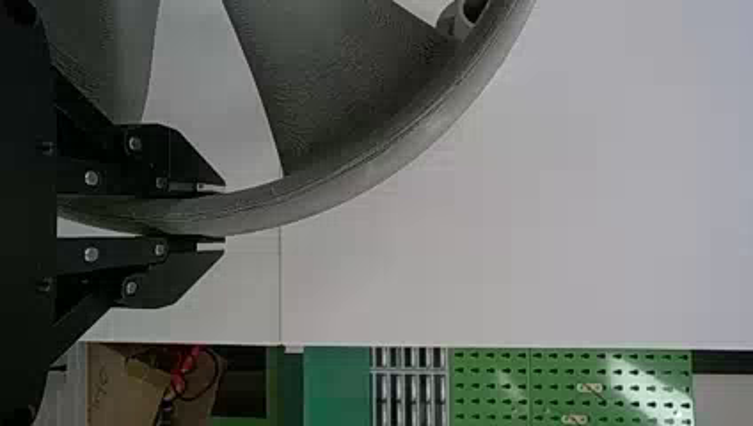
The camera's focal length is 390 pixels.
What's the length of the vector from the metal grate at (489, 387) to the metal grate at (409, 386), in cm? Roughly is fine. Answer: 30
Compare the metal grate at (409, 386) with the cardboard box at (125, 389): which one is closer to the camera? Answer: cardboard box
